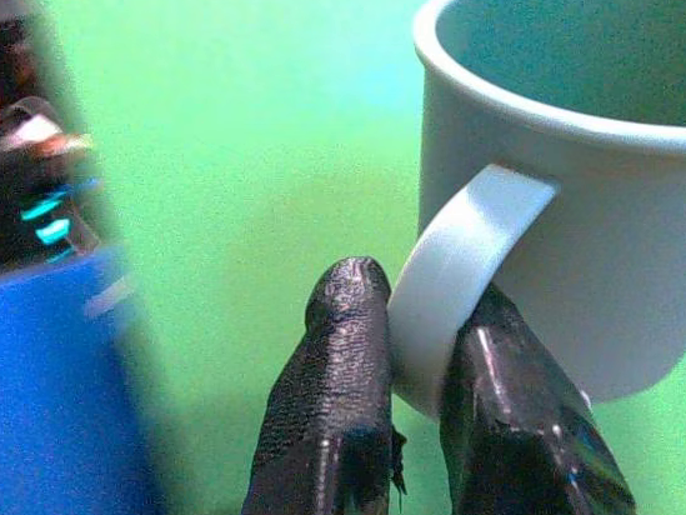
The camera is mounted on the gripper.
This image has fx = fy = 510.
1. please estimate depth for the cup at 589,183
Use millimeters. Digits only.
75
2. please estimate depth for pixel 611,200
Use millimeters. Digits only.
76
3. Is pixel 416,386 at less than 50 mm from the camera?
no
